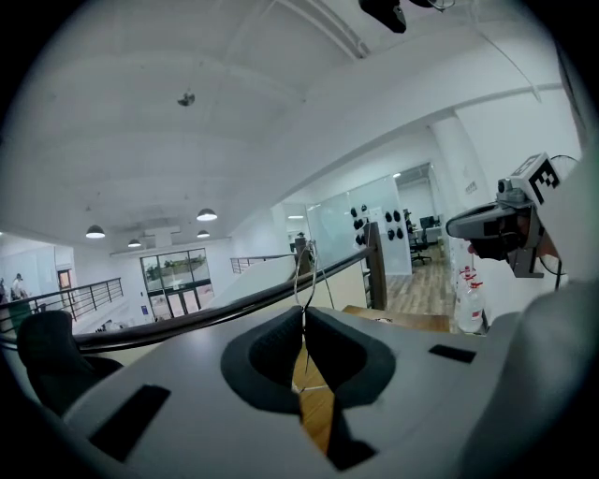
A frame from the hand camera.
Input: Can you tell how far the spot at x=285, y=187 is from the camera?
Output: 252 cm
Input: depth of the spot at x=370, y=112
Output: 120 cm
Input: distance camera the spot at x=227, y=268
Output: 538 cm
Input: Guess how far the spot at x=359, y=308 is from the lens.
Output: 81 cm
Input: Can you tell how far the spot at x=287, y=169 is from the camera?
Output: 240 cm
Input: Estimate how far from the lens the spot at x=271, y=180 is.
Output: 283 cm
